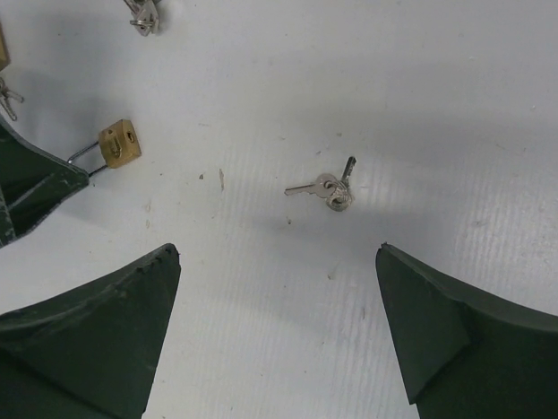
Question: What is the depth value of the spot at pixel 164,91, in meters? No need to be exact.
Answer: 0.26 m

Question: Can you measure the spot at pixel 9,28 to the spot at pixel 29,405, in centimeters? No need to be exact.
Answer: 37 cm

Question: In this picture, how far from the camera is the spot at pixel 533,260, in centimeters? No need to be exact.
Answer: 18 cm

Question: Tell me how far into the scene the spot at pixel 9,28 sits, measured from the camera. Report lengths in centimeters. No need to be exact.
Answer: 31 cm

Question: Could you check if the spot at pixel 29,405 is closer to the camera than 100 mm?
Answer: yes

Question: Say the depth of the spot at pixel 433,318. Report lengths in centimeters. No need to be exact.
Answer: 9 cm

